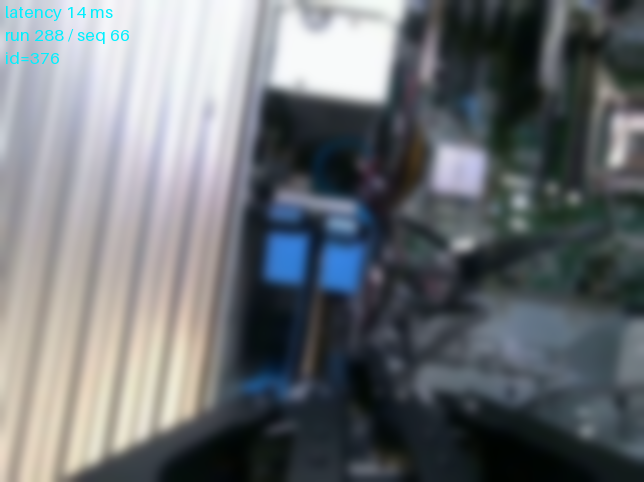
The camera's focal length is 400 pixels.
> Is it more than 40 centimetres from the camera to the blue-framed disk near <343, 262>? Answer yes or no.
No.
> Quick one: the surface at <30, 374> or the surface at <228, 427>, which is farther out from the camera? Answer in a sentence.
For the surface at <228, 427> versus the surface at <30, 374>, the deeper object is the surface at <30, 374>.
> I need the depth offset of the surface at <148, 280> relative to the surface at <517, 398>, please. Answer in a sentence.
The difference in camera distance, the surface at <148, 280> minus the surface at <517, 398>, is 9.8 centimetres.
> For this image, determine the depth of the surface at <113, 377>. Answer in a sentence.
Seen from the camera, the surface at <113, 377> lies at a depth of 35.9 centimetres.
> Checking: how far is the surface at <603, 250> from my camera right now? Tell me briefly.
The scene depth at the surface at <603, 250> is 34.9 centimetres.
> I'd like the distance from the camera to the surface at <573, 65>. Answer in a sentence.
From where the picture was taken, the surface at <573, 65> is about 33.1 centimetres away.
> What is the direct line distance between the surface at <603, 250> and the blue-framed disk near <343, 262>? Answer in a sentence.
A straight line from the surface at <603, 250> to the blue-framed disk near <343, 262> would be 27.6 centimetres long.
